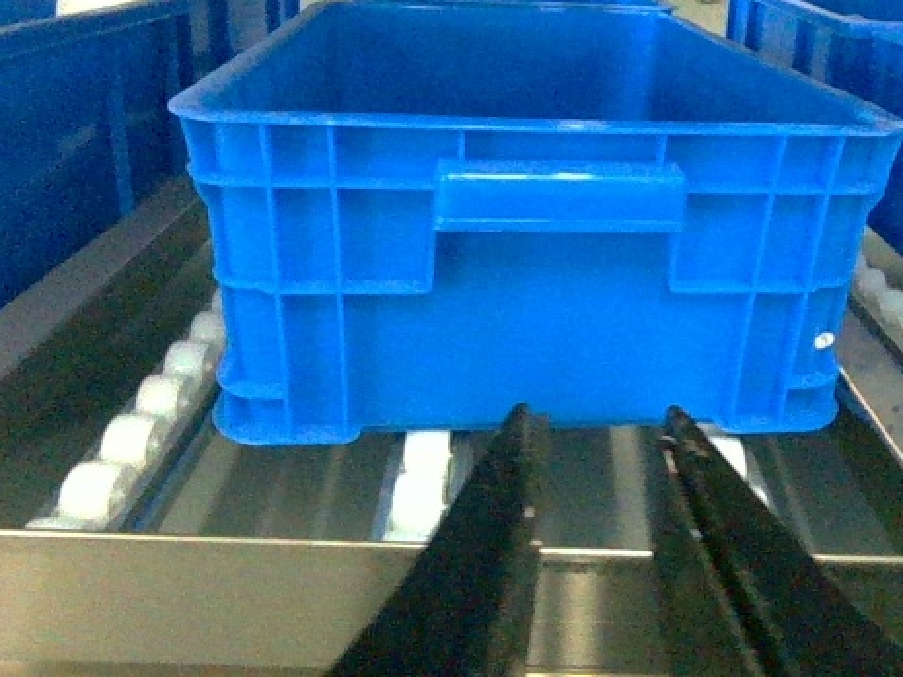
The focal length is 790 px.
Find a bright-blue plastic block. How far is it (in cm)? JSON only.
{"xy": [586, 214], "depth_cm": 31.9}
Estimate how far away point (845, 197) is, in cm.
34.8
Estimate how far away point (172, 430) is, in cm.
40.1
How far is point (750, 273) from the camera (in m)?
0.357
